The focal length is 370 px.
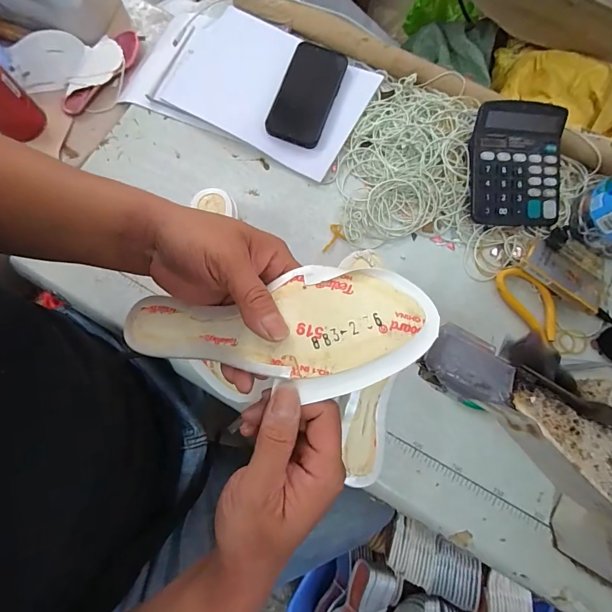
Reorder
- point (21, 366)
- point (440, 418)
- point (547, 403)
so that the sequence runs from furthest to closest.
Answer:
point (440, 418) > point (21, 366) > point (547, 403)

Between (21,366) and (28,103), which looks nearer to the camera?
(21,366)

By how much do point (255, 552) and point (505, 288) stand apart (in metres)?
0.402

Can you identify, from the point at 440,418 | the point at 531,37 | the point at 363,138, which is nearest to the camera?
the point at 440,418

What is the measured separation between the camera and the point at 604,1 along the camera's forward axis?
2.183ft

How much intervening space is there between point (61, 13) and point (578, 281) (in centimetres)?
78.3

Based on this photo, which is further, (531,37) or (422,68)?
(531,37)

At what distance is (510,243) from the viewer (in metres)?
0.479

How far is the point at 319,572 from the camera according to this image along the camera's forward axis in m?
0.996

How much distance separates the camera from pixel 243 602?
239 mm

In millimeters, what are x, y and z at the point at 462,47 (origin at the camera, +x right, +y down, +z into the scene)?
(354, -586, 849)

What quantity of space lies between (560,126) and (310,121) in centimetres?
31.4

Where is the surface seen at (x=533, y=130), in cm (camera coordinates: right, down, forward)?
(28.0, -21.6, 46.2)

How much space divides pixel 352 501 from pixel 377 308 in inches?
13.82

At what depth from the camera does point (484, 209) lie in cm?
46.2

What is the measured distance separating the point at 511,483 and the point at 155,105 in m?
0.657

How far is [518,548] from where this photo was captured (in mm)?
406

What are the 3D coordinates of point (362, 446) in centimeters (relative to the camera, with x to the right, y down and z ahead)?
(5.8, 14.4, 38.3)

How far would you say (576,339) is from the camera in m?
0.454

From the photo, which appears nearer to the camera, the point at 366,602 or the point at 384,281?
the point at 384,281

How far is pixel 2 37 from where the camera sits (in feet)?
1.862

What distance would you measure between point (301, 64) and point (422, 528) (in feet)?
3.095

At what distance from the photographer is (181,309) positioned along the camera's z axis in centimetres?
31.5
